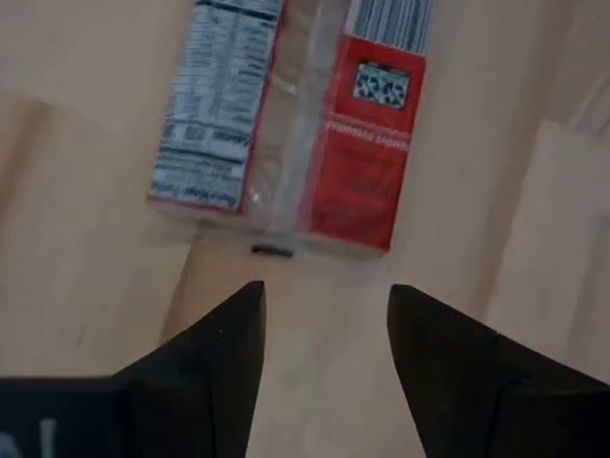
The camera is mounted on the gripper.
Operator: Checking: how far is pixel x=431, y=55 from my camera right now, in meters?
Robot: Somewhere near 0.199 m.
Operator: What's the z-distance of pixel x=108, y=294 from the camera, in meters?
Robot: Roughly 0.166 m from the viewpoint.
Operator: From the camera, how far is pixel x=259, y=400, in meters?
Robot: I'd say 0.176 m.
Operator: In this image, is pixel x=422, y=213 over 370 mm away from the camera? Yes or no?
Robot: no
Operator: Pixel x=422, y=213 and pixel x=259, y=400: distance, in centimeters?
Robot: 11.2 cm
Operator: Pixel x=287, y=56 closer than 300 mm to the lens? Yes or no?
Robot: yes
